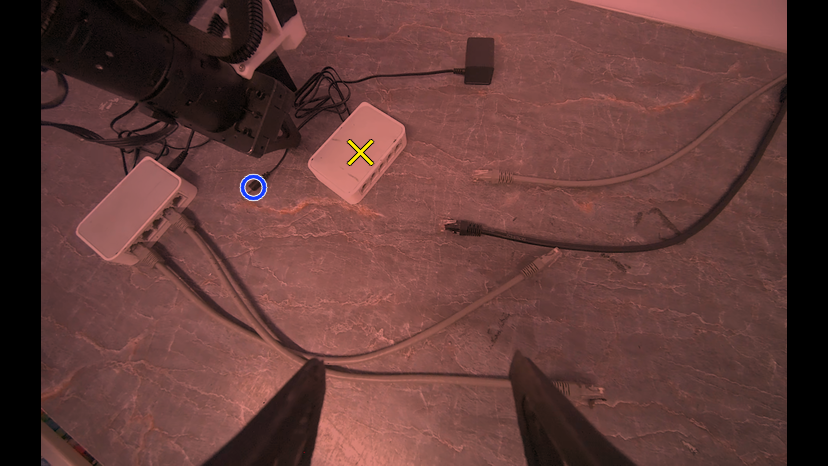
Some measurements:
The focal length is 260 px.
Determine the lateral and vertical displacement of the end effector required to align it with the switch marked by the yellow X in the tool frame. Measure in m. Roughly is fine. left: 0.06, up: 0.02
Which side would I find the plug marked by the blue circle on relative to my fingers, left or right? left
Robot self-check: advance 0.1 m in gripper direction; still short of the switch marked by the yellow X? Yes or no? yes
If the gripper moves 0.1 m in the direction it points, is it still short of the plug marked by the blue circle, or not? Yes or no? yes
